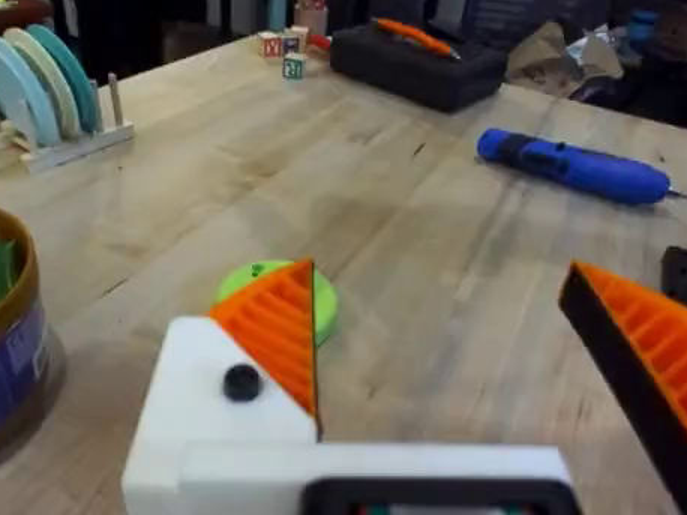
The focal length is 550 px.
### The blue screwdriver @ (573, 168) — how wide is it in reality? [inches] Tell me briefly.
The blue screwdriver @ (573, 168) has a width of 1.9 inches.

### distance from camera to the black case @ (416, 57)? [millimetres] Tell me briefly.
The camera sees the black case @ (416, 57) at a depth of 795 millimetres.

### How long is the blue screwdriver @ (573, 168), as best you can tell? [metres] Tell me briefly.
Measured end to end, the blue screwdriver @ (573, 168) is approximately 0.240 metres.

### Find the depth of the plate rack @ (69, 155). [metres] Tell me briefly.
Seen from the camera, the plate rack @ (69, 155) lies at a depth of 0.569 metres.

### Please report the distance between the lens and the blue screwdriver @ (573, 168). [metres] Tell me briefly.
The range from the camera to the blue screwdriver @ (573, 168) is 0.606 metres.

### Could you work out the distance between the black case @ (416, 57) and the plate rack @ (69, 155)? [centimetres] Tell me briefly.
Measured point to point, the black case @ (416, 57) and the plate rack @ (69, 155) are 49.6 centimetres apart.

